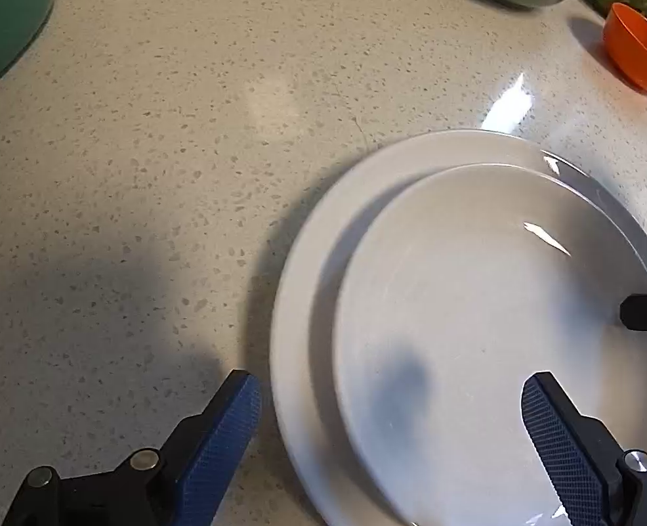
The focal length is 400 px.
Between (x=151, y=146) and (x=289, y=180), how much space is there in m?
0.065

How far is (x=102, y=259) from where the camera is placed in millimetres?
145

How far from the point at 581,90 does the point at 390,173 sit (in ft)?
0.659

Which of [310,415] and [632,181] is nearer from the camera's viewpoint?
[310,415]

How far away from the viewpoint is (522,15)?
10.59 inches

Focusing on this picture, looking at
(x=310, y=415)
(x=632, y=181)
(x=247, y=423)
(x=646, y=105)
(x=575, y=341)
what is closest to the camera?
(x=247, y=423)

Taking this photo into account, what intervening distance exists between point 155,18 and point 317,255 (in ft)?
0.597

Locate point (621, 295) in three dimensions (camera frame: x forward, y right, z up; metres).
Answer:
(0.164, 0.146, -0.015)

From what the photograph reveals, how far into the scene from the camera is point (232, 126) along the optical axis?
0.175 meters

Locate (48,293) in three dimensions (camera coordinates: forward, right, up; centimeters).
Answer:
(13.7, -11.1, -1.0)

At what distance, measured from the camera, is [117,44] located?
18.7 centimetres

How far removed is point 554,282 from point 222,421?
15.3cm

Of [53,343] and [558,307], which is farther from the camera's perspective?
[558,307]

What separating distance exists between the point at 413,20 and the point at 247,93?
5.01 inches

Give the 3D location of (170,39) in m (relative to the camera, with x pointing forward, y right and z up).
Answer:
(0.192, -0.089, 0.122)

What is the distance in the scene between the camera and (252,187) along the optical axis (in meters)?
0.165

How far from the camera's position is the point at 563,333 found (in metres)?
0.156

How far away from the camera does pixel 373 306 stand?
0.145m

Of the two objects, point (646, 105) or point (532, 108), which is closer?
point (532, 108)

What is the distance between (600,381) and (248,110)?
0.205 m

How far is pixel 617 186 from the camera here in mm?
208

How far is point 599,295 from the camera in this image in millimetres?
166

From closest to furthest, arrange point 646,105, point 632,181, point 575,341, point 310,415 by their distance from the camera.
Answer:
1. point 310,415
2. point 575,341
3. point 632,181
4. point 646,105
